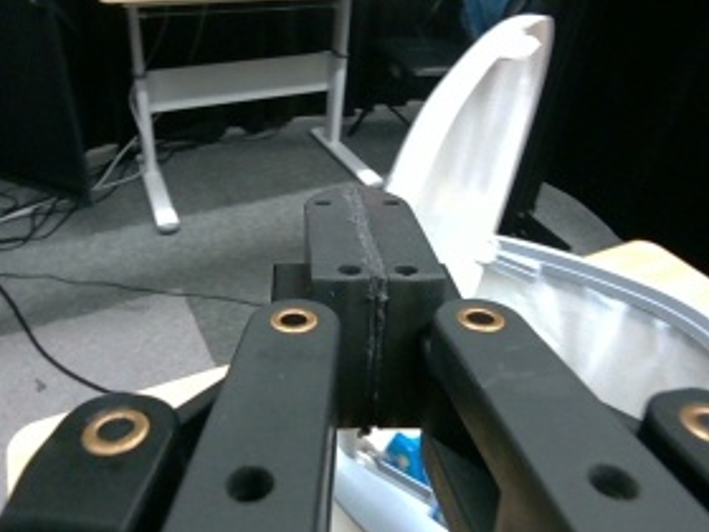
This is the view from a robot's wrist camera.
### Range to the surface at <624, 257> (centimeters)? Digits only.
74.2

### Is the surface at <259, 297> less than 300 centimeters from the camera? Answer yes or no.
Yes

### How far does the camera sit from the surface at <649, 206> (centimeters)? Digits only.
151.5

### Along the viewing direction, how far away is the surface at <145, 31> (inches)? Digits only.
74.3

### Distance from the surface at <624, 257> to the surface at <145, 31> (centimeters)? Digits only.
179.0

